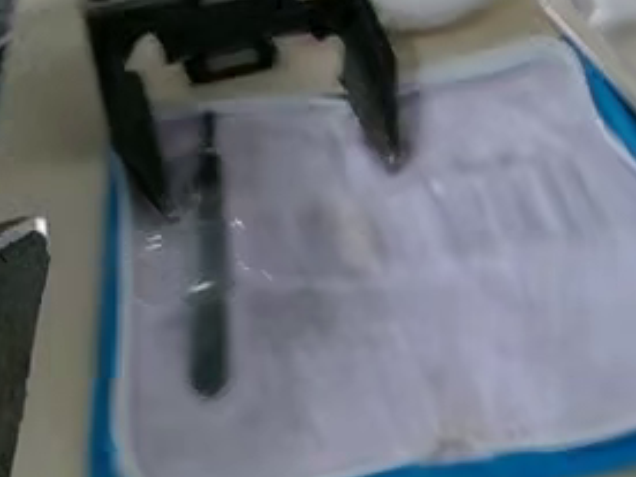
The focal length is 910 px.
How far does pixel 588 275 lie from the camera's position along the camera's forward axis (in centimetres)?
29.2

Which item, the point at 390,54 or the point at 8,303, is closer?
the point at 8,303

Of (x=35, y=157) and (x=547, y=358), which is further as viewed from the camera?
(x=35, y=157)

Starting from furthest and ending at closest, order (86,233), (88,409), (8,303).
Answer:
(86,233)
(88,409)
(8,303)

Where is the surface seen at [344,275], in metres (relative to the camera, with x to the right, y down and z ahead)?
(0.008, 0.011, 0.294)

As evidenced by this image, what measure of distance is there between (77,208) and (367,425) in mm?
133

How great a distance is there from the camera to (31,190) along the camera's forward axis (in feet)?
1.061

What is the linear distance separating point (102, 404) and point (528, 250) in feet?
0.471

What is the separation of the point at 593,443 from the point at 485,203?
0.315ft

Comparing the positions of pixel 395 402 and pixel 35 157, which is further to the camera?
pixel 35 157

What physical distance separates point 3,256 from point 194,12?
0.221 m

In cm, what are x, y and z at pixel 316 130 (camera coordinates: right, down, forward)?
(-0.1, -4.1, 34.3)

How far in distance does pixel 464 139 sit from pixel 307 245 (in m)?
0.079

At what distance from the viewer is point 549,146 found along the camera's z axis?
1.100 feet

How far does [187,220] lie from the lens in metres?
0.309

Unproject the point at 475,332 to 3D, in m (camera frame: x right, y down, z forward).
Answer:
(0.047, 0.028, 0.277)

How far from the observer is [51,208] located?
0.317 m

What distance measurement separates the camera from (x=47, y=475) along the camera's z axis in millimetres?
245

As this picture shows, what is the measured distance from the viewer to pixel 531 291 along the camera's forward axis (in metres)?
0.289

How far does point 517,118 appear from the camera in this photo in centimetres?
34.6

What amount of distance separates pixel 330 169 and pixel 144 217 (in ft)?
0.228

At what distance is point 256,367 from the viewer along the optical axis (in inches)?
10.51

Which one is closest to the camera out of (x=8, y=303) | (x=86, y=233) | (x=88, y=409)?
(x=8, y=303)
